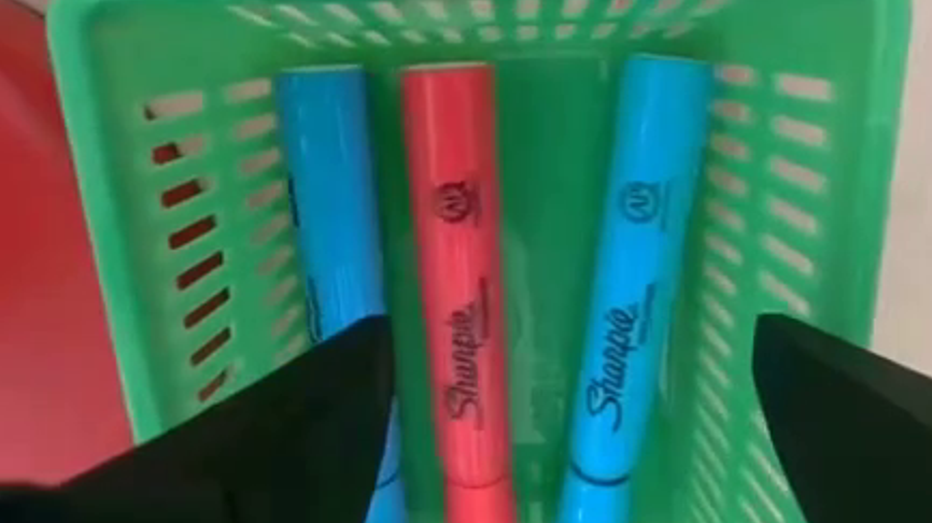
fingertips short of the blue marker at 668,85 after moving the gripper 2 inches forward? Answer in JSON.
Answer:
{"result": false}
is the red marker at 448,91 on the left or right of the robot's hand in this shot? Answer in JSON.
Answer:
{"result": "left"}
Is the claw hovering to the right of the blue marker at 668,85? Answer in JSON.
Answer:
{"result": false}
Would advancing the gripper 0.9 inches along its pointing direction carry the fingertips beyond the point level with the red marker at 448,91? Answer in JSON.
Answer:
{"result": false}
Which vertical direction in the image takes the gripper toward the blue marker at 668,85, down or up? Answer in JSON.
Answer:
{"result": "up"}
